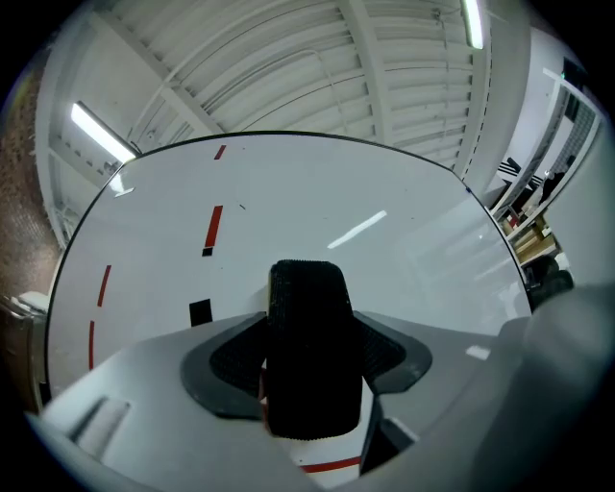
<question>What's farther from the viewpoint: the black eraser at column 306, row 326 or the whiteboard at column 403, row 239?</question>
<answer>The whiteboard</answer>
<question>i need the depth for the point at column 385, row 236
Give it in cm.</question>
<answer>Approx. 17 centimeters</answer>
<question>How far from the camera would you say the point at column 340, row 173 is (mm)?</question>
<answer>Approx. 229 millimeters</answer>
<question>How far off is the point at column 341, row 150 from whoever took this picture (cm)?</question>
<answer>Approx. 29 centimeters</answer>
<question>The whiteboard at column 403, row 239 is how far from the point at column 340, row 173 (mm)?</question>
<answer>Approx. 147 millimeters</answer>
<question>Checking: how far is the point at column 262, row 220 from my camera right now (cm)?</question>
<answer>Approx. 16 centimeters</answer>
